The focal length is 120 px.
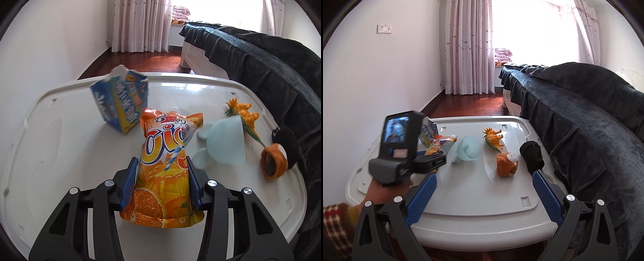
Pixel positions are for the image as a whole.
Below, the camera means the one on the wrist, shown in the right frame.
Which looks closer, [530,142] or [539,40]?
[530,142]

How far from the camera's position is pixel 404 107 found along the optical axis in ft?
3.017

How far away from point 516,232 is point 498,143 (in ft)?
0.766

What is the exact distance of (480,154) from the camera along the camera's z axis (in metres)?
0.337

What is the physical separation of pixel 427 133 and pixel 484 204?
254 mm

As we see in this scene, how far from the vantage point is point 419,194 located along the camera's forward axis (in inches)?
2.99

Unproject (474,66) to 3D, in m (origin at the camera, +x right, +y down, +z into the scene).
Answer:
(-0.163, -1.119, 1.646)

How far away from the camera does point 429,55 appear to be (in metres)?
1.227

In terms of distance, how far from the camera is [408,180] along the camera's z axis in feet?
0.466

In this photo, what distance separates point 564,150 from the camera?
251 millimetres

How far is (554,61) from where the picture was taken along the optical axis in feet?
6.474

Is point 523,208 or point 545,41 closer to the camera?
point 523,208

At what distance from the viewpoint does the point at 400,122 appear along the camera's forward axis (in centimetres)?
16.3

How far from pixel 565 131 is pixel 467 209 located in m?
0.283

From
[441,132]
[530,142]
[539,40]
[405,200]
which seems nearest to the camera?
[405,200]

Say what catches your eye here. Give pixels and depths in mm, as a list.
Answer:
- orange pouch (438, 145): 292 mm

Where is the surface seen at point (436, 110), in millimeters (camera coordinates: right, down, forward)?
(-637, -384, 1496)

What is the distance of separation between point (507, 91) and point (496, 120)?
2.683 ft
